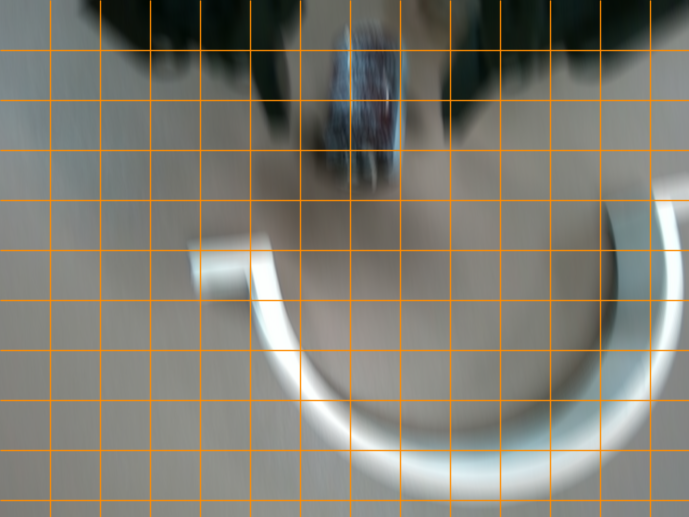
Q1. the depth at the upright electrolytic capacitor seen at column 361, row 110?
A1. approximately 0.143 meters

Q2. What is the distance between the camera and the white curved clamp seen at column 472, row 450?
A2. approximately 0.153 meters

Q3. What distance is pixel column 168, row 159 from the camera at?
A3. approximately 0.160 meters

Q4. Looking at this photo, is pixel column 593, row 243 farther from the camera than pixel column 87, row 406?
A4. yes

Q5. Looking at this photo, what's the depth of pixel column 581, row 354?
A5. approximately 0.172 meters

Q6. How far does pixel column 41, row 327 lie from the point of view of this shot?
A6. approximately 0.143 meters

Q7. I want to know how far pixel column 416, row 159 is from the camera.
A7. approximately 0.175 meters

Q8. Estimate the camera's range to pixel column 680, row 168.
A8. approximately 0.195 meters

